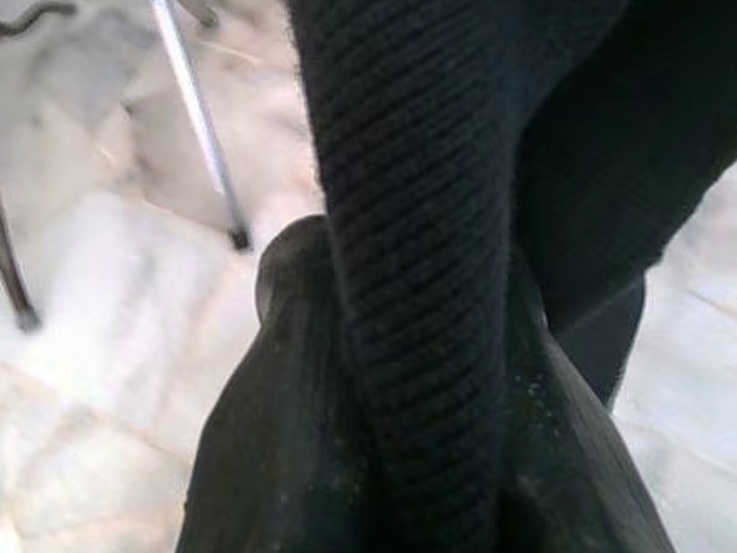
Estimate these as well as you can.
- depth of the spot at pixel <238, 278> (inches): 35
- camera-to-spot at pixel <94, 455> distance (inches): 32
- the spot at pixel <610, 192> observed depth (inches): 4
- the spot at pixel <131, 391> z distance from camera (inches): 33
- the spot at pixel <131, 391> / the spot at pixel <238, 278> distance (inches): 8
